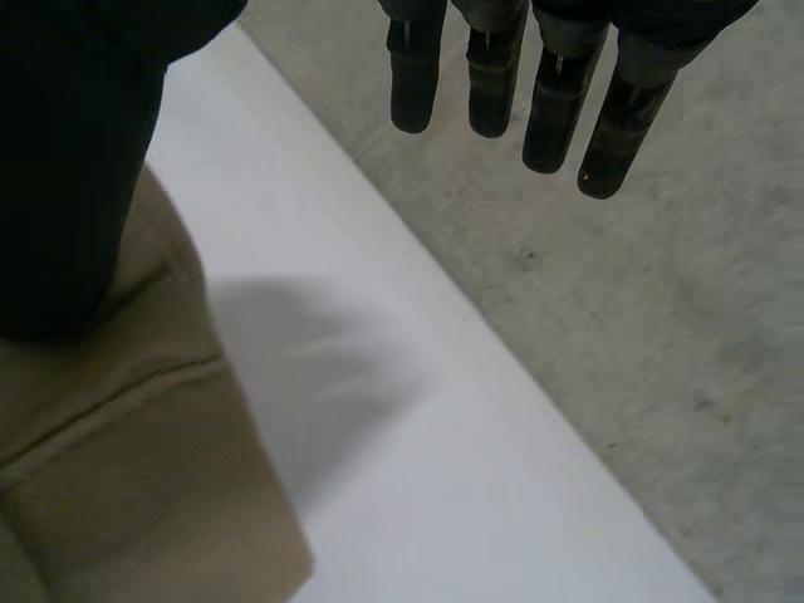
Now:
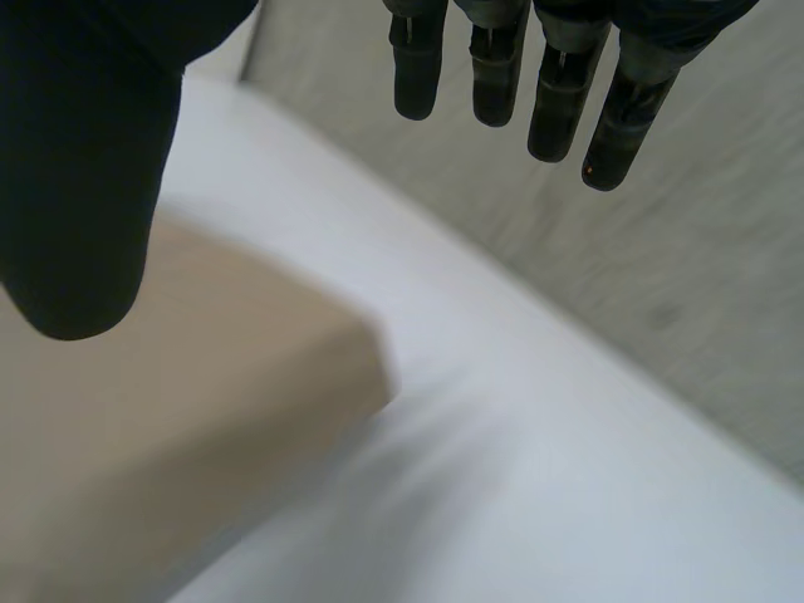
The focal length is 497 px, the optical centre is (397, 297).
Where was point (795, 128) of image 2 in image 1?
[707, 74]
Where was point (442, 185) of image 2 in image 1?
[321, 57]
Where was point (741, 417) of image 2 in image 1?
[576, 387]
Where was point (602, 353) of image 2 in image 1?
[450, 288]
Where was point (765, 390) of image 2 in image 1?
[607, 360]
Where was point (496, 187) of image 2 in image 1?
[381, 73]
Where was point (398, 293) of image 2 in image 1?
[214, 133]
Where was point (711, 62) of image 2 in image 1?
out of view
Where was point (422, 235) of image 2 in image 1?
[279, 102]
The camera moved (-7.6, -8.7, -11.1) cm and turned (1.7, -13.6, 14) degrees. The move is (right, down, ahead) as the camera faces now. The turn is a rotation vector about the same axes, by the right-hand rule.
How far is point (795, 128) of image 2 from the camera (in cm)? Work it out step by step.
In image 1: (707, 74)
Lens distortion: small
Corrected for the turn = (707, 74) rotated by (-1.7, 13.6, -14) degrees = (815, -44)
Parallax in y = -44 - 128 = -172 px
Pixels from centre = -44 - 297 = -341 px
Depth = (focal length · move down - pixels from centre · move ahead) / parallax = (497 · (-8.7) - (-341) · (-11.1)) / (-172) = (-4323.9 - 3785.1) / (-172) = -8109 / (-172) = 47.1 cm
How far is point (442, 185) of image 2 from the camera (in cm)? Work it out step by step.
In image 1: (321, 57)
Lens distortion: small
Corrected for the turn = (321, 57) rotated by (-1.7, 13.6, -14) degrees = (387, 90)
Parallax in y = 90 - 185 = -95 px
Pixels from centre = 90 - 297 = -207 px
Depth = (focal length · move down - pixels from centre · move ahead) / parallax = (497 · (-8.7) - (-207) · (-11.1)) / (-95) = (-4323.9 - 2297.7) / (-95) = -6621.6 / (-95) = 69.7 cm
